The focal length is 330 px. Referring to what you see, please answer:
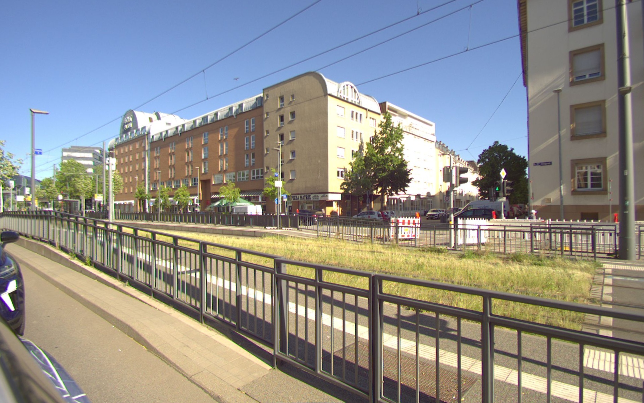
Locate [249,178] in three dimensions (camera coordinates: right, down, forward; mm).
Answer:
(-11089, -3529, 54965)

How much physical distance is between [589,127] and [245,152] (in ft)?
151

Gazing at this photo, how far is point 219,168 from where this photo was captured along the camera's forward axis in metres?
61.2

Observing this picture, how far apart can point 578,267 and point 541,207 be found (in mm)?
14626

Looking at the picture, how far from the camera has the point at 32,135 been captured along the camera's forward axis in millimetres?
12429

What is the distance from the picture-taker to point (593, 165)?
63.2 ft

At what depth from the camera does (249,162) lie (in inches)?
2167

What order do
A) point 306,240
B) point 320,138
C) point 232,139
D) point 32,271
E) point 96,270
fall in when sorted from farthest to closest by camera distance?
point 232,139
point 320,138
point 306,240
point 32,271
point 96,270

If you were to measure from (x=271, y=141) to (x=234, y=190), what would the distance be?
499 inches

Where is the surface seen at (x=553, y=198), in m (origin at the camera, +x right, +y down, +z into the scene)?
(14.37, -0.13, 20.29)

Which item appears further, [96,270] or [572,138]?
[572,138]

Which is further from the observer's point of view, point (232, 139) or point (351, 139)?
point (232, 139)

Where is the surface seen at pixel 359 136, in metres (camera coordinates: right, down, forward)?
(6.28, -9.09, 49.28)

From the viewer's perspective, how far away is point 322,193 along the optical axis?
4491 cm

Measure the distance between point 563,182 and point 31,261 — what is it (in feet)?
82.0

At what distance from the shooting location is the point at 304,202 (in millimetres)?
47613

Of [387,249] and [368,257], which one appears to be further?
[387,249]

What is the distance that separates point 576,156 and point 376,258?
55.7ft

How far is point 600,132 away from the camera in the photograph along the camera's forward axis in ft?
62.2

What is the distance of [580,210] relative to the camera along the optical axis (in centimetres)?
1945

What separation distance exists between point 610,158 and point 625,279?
52.2 feet

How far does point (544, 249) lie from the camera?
1110 cm

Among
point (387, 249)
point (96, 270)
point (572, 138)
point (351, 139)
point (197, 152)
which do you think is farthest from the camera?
point (197, 152)
